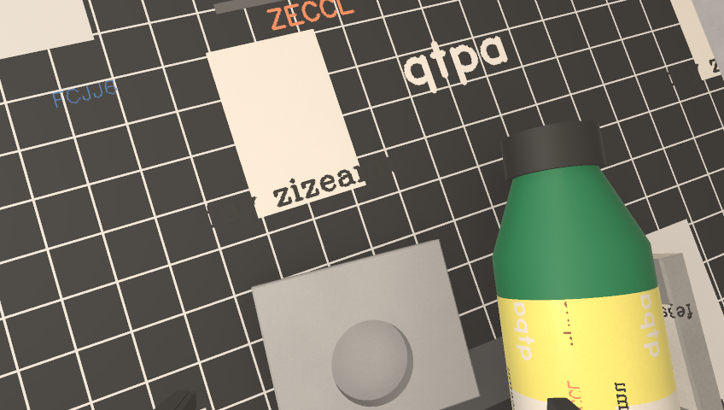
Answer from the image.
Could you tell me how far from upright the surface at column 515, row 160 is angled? About 10°.
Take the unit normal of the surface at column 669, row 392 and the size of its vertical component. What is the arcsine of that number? About 64°.
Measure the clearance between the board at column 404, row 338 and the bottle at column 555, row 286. About 0.9 centimetres.
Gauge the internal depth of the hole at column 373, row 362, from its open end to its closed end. About 0.7 centimetres.
